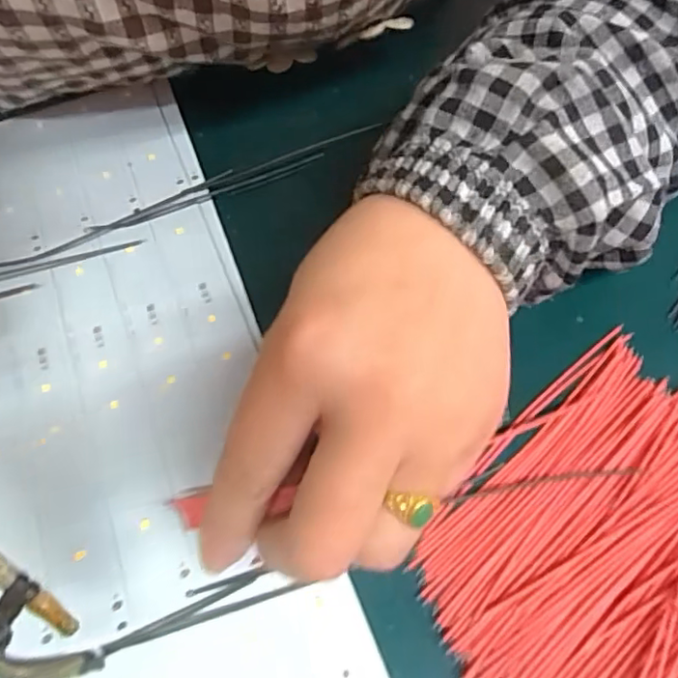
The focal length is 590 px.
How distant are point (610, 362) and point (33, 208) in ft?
0.866

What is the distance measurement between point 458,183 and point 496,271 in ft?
0.098

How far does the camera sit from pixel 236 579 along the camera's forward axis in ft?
0.675

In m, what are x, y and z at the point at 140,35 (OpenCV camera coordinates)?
(-0.073, -0.113, 0.215)

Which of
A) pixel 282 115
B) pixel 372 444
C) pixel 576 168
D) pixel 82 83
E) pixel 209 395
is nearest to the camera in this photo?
pixel 372 444

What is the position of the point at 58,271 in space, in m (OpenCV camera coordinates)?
(-0.123, -0.031, 0.263)

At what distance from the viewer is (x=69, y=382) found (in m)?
0.242

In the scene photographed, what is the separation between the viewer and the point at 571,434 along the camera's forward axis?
21.9 cm

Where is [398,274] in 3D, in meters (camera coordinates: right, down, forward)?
(0.017, -0.019, 0.164)

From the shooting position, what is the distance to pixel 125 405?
0.236 meters

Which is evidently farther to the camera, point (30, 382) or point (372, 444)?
point (30, 382)

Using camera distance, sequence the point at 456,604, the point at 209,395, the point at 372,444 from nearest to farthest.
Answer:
the point at 372,444 → the point at 456,604 → the point at 209,395

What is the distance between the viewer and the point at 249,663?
0.638ft

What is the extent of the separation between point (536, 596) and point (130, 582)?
0.134 metres

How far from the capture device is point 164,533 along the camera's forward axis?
215 mm

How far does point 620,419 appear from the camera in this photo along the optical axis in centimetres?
21.7

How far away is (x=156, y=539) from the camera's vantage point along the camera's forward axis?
0.214m

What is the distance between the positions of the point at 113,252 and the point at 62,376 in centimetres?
5.8

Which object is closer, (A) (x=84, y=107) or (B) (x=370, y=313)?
(B) (x=370, y=313)

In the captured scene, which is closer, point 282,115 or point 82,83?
point 82,83

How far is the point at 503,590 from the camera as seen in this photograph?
19.6cm

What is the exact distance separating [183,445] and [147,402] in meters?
0.025

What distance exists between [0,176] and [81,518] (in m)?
0.174
